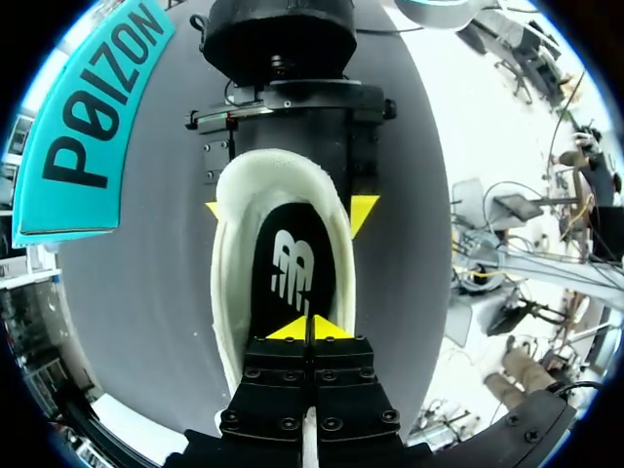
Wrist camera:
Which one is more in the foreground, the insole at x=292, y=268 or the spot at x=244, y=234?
Should be the spot at x=244, y=234.
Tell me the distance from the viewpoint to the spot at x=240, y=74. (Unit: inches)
The spot at x=240, y=74 sits about 3.4 inches away.
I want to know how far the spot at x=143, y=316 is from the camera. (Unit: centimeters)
I'd say 18.0 centimeters.
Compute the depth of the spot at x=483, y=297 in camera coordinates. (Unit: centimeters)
It's roughly 68.2 centimeters from the lens.
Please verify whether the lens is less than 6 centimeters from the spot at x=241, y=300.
No
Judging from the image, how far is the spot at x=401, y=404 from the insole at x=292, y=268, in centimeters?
About 25.1 centimeters apart.
